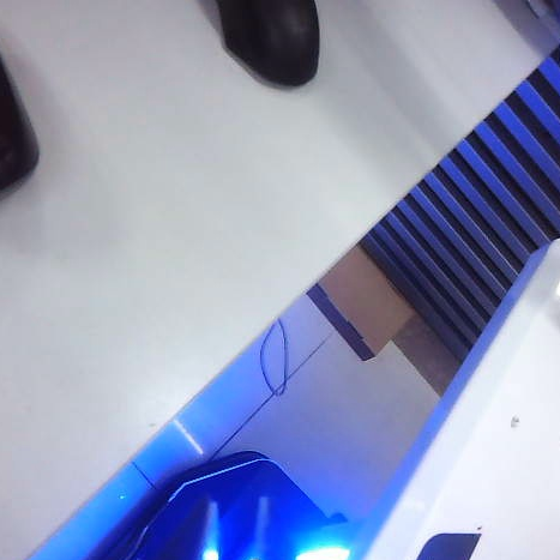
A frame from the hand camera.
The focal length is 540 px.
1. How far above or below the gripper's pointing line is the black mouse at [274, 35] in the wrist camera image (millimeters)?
53 mm up.
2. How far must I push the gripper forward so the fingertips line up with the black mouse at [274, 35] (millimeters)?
Approx. 302 mm.
